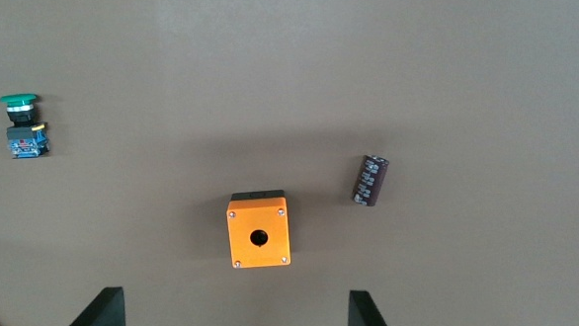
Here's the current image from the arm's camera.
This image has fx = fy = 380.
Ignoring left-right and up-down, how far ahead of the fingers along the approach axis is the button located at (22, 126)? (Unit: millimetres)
The gripper's remaining advance to be level with the button located at (22, 126) is 317 mm.
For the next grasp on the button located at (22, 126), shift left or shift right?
The button located at (22, 126) lies to the gripper's left.
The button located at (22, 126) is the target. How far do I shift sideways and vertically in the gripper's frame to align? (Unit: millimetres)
In the gripper's frame, pointing the fingers straight at the button located at (22, 126) calls for a shift of 286 mm left and 65 mm up.
